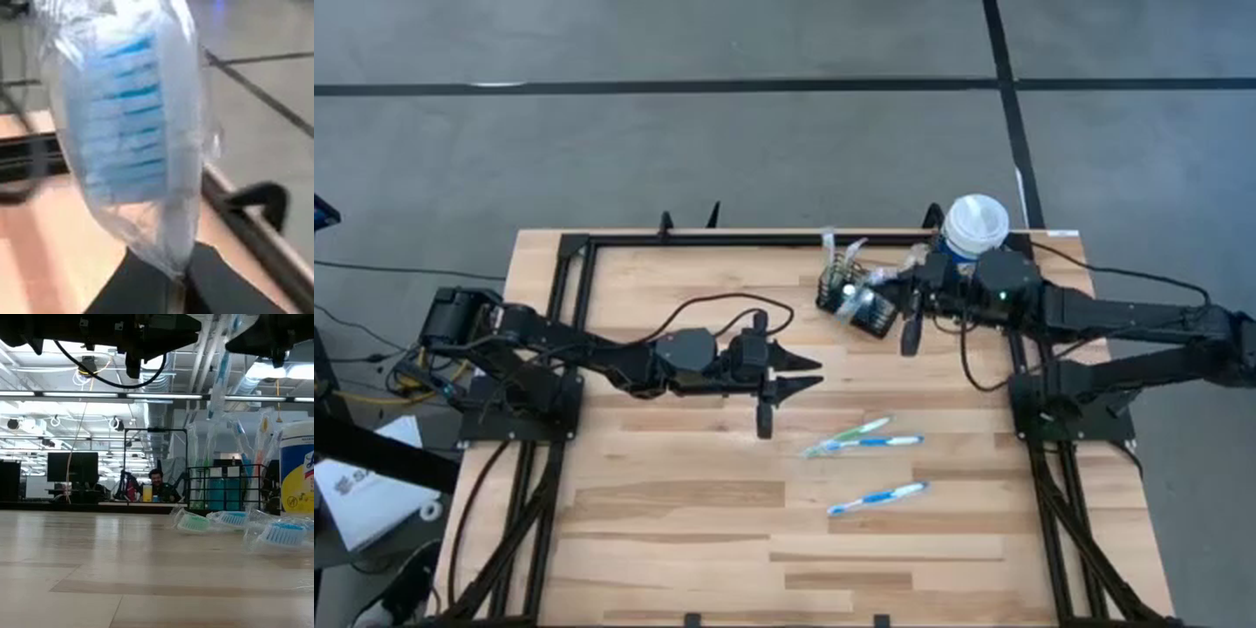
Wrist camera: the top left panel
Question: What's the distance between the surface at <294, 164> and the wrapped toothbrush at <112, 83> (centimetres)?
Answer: approx. 252.0 cm

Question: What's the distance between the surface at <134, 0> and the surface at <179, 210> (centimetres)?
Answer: approx. 3.6 cm

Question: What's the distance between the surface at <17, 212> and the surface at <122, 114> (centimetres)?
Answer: approx. 56.2 cm

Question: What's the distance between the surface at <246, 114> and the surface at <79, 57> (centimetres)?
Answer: approx. 287.9 cm

